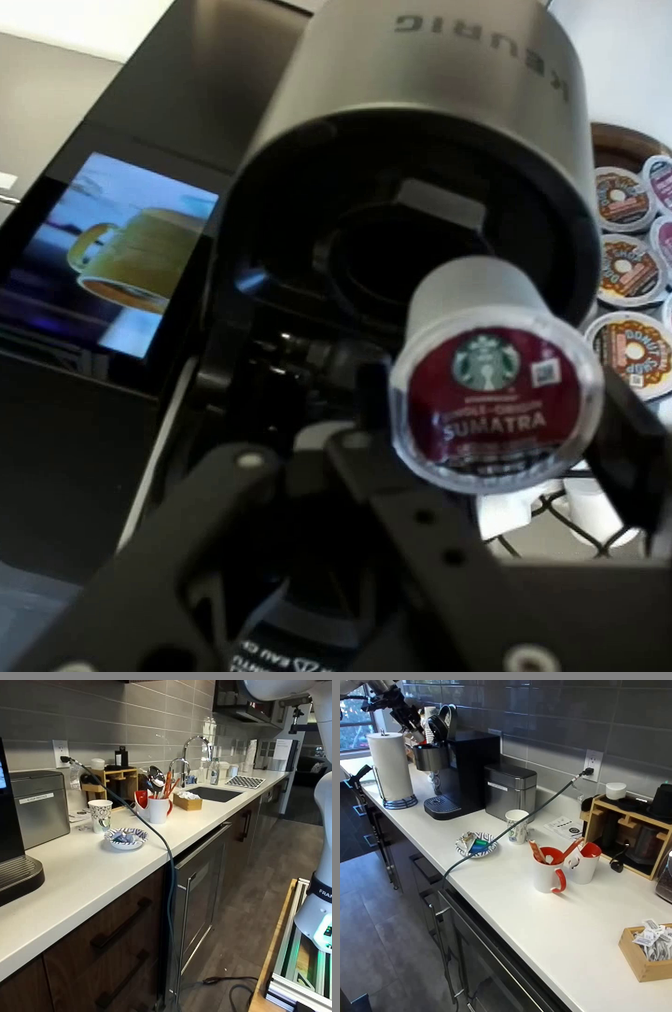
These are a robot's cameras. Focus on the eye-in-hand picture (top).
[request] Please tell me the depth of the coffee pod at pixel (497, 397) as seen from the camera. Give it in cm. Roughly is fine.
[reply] 14
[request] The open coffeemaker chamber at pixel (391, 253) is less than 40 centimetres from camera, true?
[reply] yes
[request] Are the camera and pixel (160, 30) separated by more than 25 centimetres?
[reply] yes
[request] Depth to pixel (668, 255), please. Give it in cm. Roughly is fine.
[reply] 42
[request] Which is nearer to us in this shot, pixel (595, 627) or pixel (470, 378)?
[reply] pixel (595, 627)
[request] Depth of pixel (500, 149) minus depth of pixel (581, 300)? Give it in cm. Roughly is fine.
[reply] -4
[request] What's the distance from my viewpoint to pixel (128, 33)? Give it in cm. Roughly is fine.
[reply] 50
